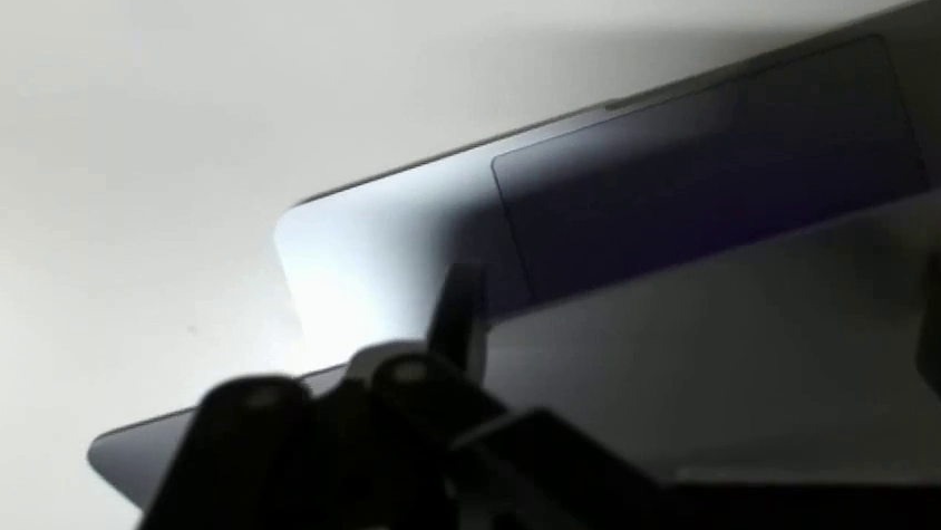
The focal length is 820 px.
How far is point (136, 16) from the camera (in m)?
0.304
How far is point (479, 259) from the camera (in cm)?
29.2
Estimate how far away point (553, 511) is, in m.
0.082
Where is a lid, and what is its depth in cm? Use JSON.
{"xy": [730, 379], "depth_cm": 17.6}
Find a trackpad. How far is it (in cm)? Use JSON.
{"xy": [718, 167], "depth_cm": 28.0}
